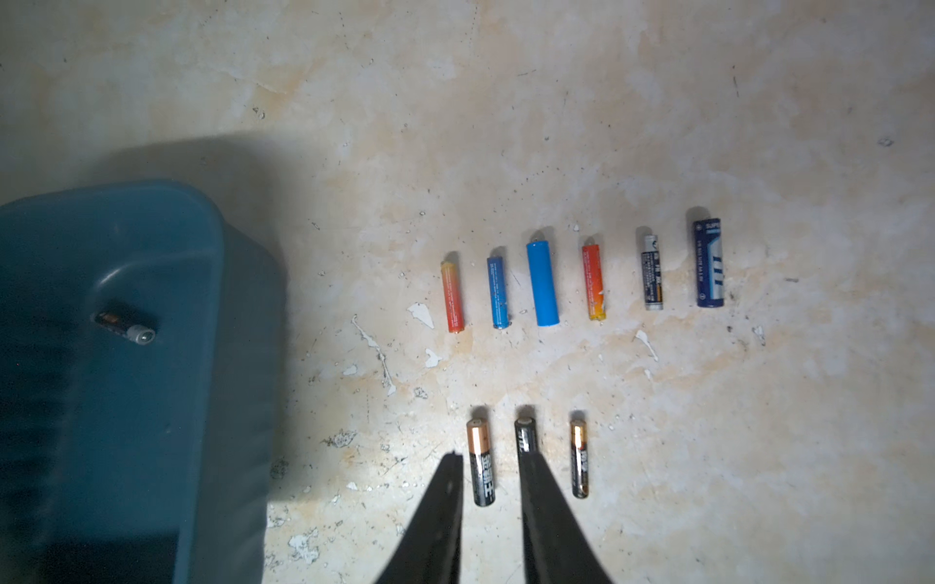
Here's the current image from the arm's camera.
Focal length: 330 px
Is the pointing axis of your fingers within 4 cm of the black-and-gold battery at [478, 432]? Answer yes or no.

No.

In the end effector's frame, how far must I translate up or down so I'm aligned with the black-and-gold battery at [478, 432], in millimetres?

Down: 80 mm.

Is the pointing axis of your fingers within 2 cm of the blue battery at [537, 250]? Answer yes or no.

No.

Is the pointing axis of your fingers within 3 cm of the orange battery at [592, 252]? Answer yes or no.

No.

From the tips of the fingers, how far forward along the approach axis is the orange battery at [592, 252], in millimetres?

123 mm.

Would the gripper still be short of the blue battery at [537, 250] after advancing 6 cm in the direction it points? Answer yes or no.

Yes.

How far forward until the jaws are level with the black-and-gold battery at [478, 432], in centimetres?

8.3 cm.

